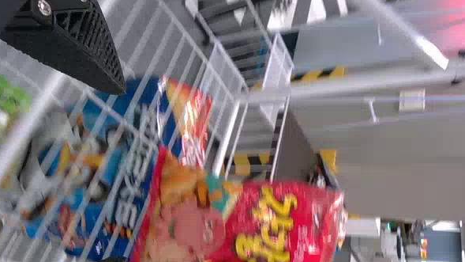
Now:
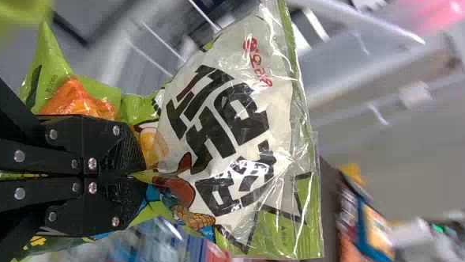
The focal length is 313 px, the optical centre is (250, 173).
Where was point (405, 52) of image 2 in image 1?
[424, 71]
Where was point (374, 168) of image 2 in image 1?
[351, 161]
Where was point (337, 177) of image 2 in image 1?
[314, 160]
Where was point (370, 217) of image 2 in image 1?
hidden
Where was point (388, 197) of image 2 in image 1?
[355, 191]
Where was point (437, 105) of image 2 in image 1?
[429, 118]
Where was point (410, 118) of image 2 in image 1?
[400, 123]
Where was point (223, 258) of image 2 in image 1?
hidden
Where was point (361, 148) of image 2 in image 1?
[346, 138]
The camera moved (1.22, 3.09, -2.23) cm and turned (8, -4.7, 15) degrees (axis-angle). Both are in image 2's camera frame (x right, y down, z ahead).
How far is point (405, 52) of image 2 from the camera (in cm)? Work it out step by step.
Same point in image 1: (424, 71)
Lens distortion: small
Corrected for the turn = (424, 71) rotated by (-8, 4.7, -15) degrees = (423, 69)
Disparity in x = 423 - 405 = 18 px
Pixels from centre = 423 - 250 = 173 px
Depth = (focal length * move right - pixels from centre * move ahead) / disparity = (313 * 1.22 - 173 * (-2.23)) / 18 = (381.86 - (-385.79)) / 18 = 767.65 / 18 = 42.6 cm
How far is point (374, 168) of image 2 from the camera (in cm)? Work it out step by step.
Same point in image 1: (351, 161)
Lens distortion: small
Corrected for the turn = (351, 161) rotated by (-8, 4.7, -15) degrees = (379, 175)
Disparity in y = 175 - 168 = 7 px, too small to triangulate
Depth by eye ≈ 160.2 cm
